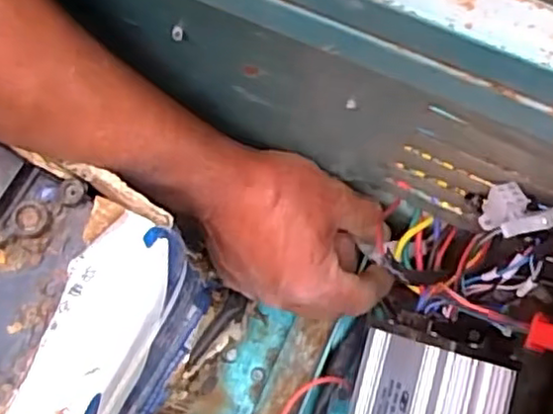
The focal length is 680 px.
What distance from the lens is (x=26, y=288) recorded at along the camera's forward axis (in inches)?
12.37

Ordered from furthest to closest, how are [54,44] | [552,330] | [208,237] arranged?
[208,237] > [552,330] > [54,44]

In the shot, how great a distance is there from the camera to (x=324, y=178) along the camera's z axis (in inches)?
15.27

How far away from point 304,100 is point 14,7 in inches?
5.62

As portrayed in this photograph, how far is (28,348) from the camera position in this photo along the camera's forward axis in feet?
1.011

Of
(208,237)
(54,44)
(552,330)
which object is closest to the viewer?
(54,44)

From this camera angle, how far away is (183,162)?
12.77 inches

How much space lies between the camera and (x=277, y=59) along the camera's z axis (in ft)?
0.997

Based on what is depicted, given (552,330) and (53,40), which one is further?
(552,330)

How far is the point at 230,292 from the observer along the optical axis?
1.541 ft

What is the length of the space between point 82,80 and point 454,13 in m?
0.157

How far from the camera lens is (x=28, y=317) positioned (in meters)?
0.312

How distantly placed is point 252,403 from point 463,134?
10.62 inches

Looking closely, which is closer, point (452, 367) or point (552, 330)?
point (552, 330)

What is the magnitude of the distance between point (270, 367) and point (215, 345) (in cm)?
4.5

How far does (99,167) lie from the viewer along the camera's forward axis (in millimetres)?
311

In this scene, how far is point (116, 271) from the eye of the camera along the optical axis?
292mm

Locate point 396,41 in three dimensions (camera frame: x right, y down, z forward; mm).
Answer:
(36, -51, 206)

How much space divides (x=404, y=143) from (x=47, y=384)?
0.193 m

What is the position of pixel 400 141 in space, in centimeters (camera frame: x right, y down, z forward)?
(5.9, -3.2, 32.7)

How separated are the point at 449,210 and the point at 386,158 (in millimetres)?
65

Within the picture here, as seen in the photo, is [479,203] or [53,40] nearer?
[53,40]

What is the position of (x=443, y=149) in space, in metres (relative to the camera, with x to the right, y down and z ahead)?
(0.076, -0.027, 0.312)
